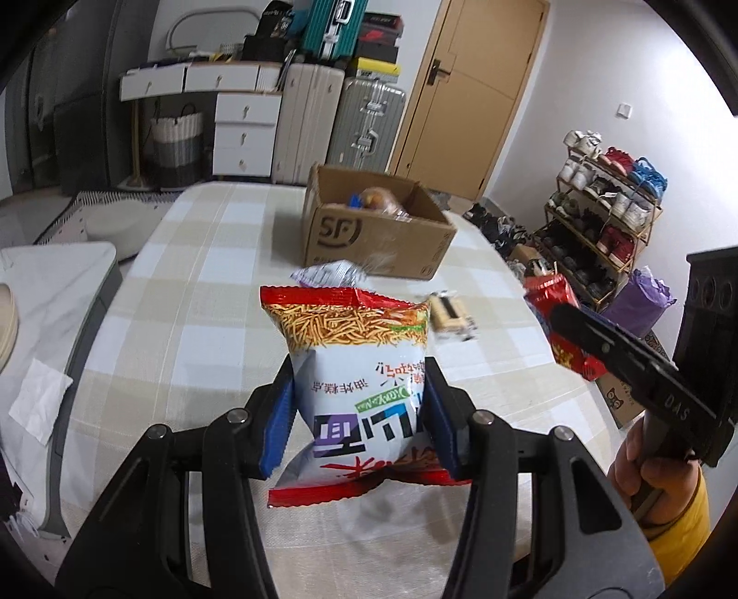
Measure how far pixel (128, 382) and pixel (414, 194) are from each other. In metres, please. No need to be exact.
~0.57m

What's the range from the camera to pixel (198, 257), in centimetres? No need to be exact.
~39cm

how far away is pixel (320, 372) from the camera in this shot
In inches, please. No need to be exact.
~3in

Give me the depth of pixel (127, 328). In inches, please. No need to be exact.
~10in

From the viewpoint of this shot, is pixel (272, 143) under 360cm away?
yes

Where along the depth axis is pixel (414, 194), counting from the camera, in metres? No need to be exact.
~0.55m

